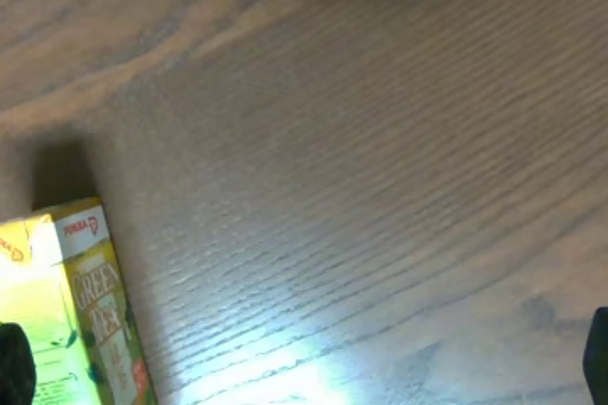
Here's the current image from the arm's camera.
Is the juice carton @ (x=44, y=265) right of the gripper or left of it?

From what I can see, left.

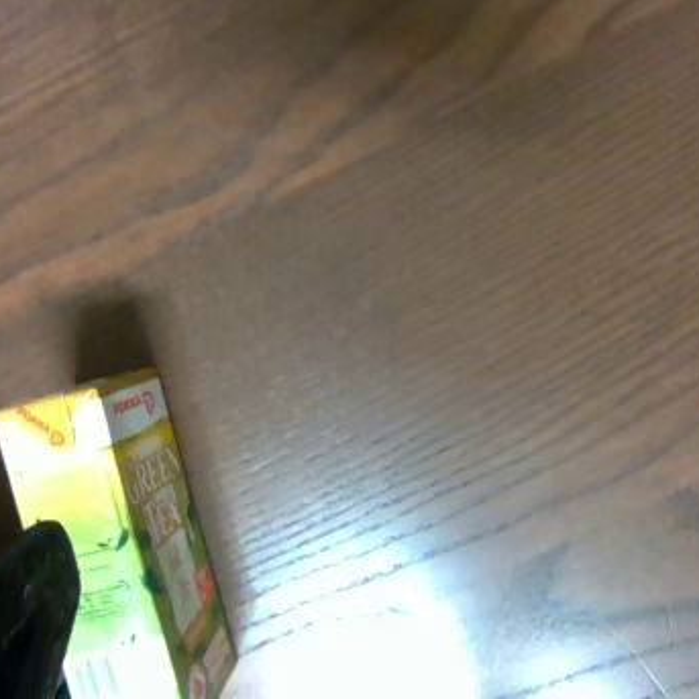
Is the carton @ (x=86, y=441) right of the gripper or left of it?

From what I can see, left.

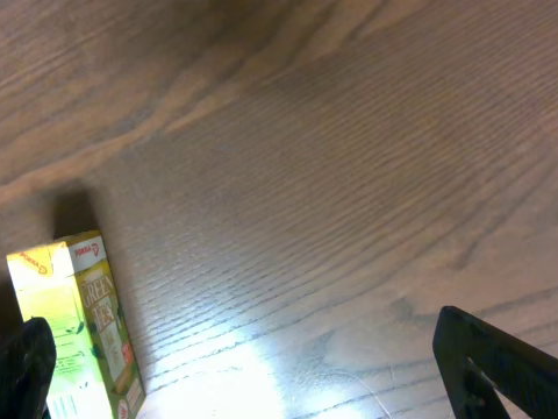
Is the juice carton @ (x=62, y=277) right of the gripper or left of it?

From what I can see, left.

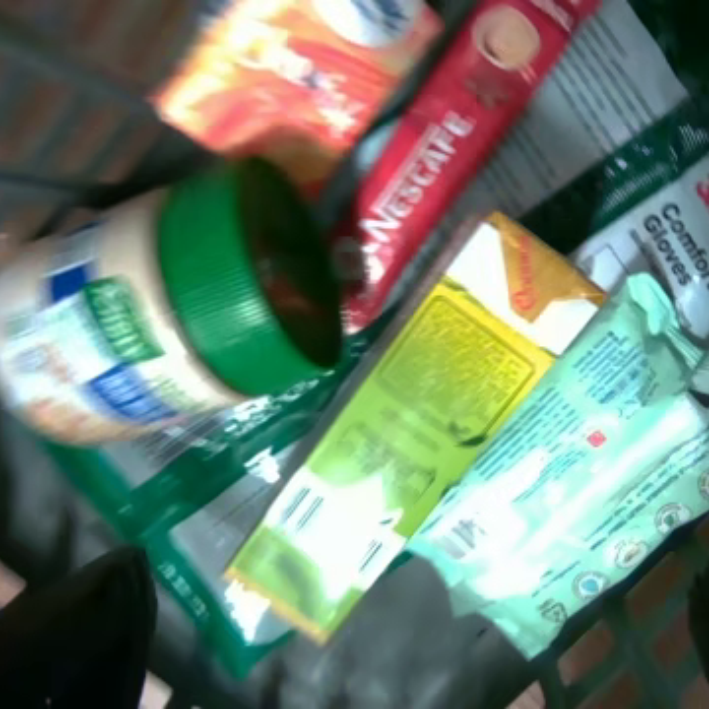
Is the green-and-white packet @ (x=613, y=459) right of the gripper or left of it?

From what I can see, right.

